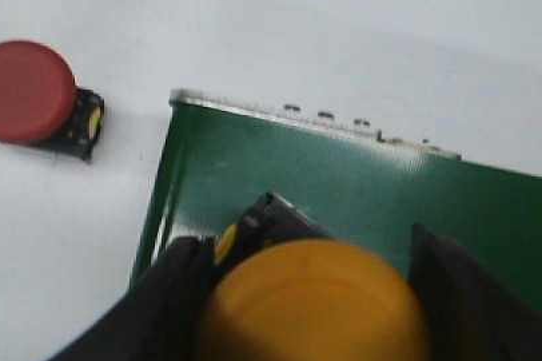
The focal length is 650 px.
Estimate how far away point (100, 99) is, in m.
0.272
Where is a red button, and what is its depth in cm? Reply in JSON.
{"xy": [18, 87], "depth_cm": 23.3}
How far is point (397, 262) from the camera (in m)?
0.244
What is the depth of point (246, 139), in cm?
24.4
